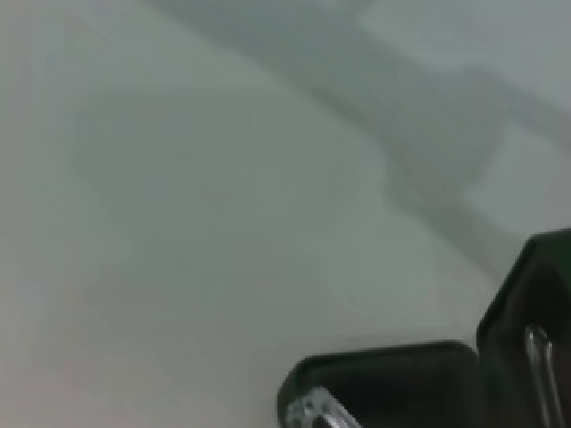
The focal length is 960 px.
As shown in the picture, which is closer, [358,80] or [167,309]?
[167,309]

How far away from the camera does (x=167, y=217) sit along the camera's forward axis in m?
0.309

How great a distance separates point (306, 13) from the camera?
15.81 inches

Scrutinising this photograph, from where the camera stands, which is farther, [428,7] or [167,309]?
[428,7]

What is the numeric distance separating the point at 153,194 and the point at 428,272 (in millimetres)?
99

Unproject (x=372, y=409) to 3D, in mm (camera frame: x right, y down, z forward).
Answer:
(24, 54, 273)

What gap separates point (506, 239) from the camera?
361mm

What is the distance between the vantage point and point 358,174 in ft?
1.160

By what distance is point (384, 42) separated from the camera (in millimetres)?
408

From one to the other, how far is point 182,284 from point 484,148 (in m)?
0.153

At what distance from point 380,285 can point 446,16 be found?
16.6cm

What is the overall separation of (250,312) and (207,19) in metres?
0.133

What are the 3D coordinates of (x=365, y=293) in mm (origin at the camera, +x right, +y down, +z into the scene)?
(26, 26, 320)

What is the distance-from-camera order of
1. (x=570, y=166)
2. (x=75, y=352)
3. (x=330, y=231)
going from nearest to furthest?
(x=75, y=352) → (x=330, y=231) → (x=570, y=166)

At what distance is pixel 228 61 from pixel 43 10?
70 mm

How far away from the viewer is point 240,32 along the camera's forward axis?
1.240ft

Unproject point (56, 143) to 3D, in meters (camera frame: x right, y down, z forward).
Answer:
(-0.074, -0.023, 0.310)

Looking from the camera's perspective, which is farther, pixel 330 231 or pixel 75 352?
pixel 330 231

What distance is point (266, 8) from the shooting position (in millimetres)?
393

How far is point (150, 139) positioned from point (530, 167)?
6.27 inches

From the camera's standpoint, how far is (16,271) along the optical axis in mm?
278

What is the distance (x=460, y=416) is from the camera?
276 millimetres

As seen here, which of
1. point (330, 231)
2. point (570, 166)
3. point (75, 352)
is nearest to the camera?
point (75, 352)
